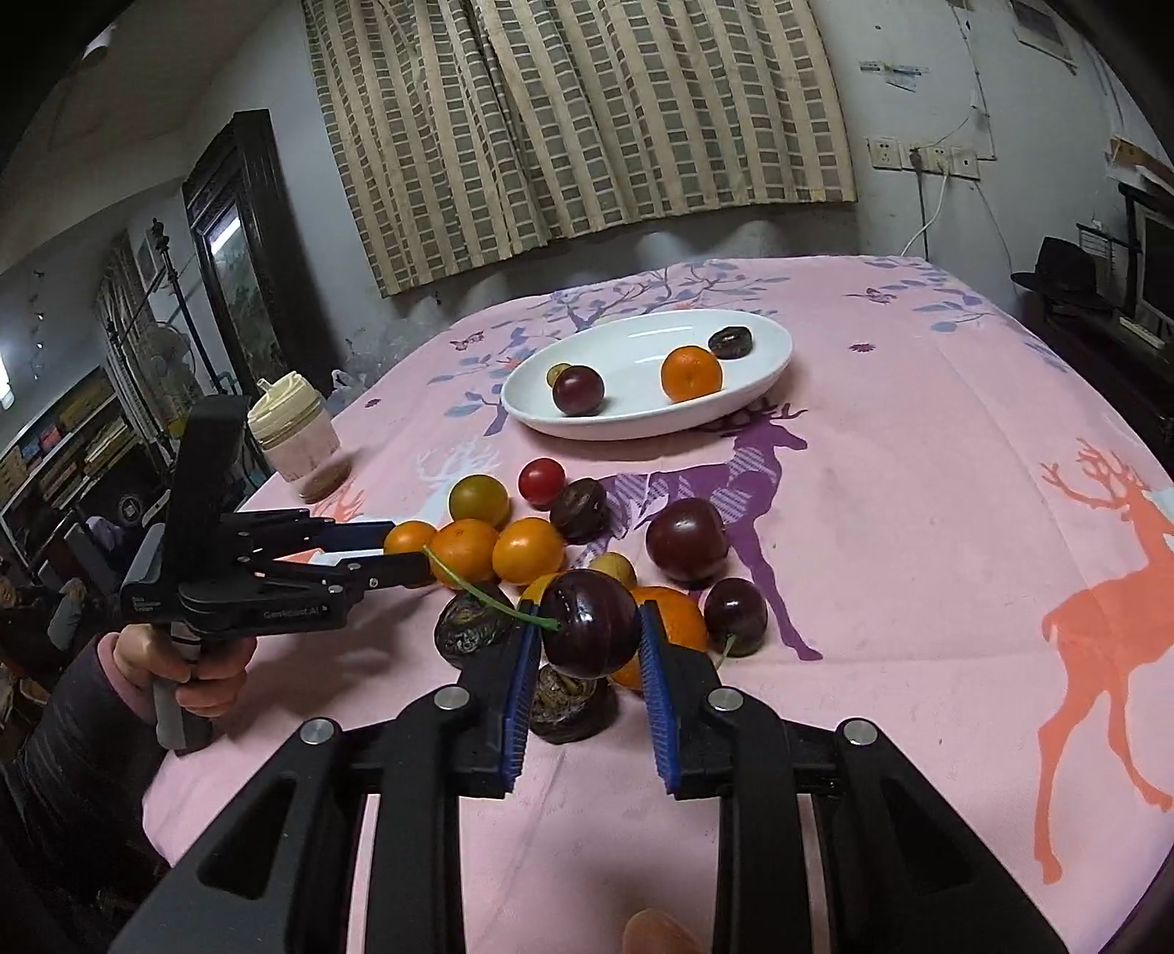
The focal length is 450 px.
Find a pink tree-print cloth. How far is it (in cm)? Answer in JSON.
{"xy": [960, 591], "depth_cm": 15.0}
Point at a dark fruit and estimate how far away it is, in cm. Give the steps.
Position in the image: (596, 637)
Opposite edges: (589, 570), (589, 678)
Size in pixels = 678 - 570 = 108 px
Real size ≈ 2.8 cm
Depth = focal length * real size / size in pixels = 450 * 2.8 / 108 = 11.7 cm
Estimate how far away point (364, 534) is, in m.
0.268
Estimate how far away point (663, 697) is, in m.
0.084
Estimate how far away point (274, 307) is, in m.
1.252
